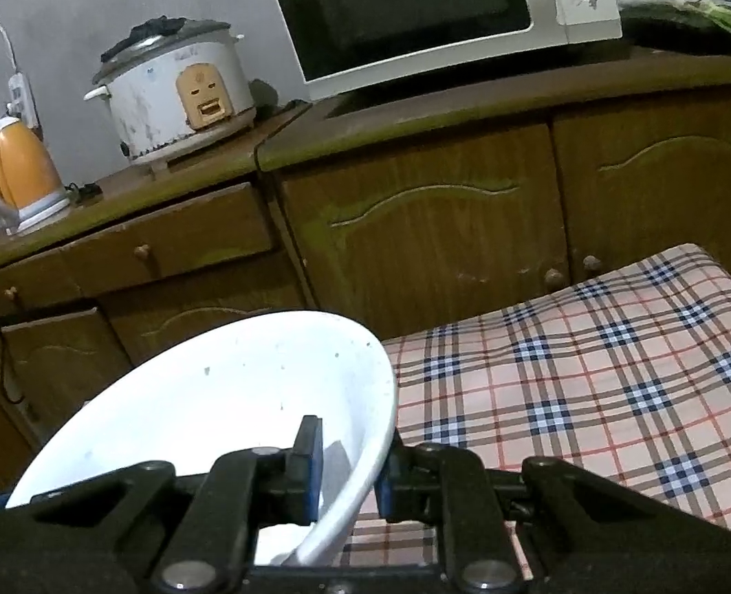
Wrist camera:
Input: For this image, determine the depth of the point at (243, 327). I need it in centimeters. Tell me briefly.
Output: Measured from the camera, the point at (243, 327) is 19.3 centimeters away.
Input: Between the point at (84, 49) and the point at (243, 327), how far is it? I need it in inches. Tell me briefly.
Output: The distance of the point at (243, 327) from the point at (84, 49) is about 50.4 inches.
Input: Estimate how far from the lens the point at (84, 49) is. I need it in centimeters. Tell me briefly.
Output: From the lens, the point at (84, 49) is about 106.6 centimeters away.
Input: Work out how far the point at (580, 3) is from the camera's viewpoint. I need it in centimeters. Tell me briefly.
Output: The camera is separated from the point at (580, 3) by 57.1 centimeters.
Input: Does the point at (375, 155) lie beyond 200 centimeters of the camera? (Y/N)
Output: N
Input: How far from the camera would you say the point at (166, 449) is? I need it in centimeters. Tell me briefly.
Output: The distance from the camera to the point at (166, 449) is 18.9 centimeters.
